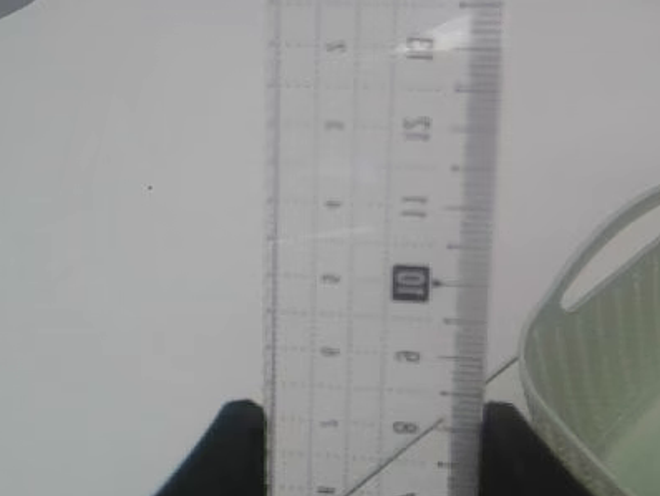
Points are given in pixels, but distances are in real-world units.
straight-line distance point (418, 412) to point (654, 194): 0.20 meters
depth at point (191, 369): 0.40 meters
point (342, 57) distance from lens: 0.11 meters
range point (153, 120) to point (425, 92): 0.49 meters
